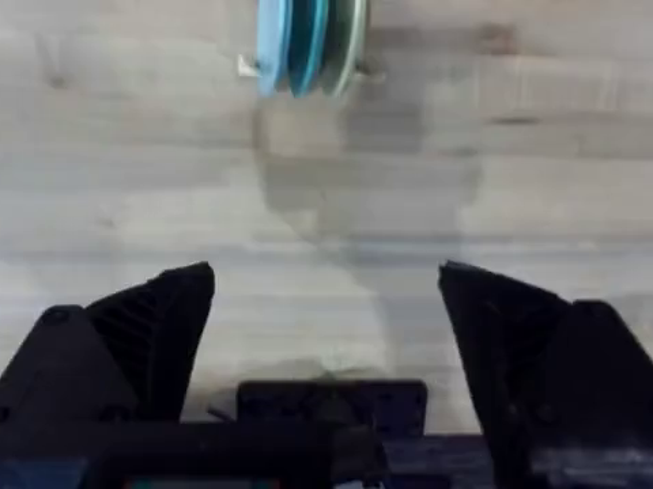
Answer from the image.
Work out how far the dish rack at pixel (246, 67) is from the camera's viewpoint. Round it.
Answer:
It's about 0.42 m away.
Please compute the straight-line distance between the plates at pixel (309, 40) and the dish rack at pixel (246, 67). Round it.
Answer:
Looks like 0.11 m.
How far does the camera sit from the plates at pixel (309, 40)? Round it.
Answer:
0.33 m, roughly.
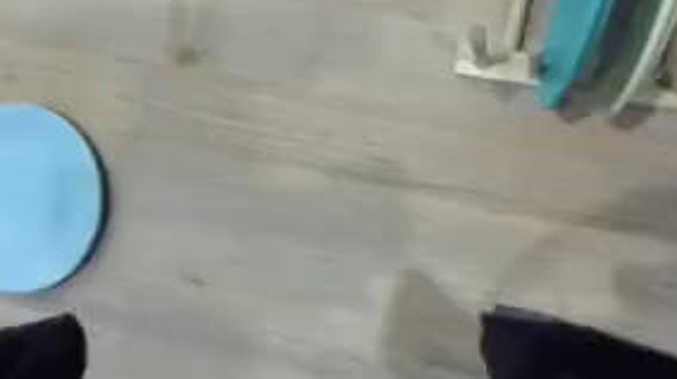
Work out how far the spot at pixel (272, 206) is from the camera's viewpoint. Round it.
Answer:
It's about 0.49 m away.
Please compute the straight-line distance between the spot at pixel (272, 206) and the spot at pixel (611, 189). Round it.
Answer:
Looks like 0.18 m.
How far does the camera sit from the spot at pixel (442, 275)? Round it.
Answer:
0.47 m, roughly.
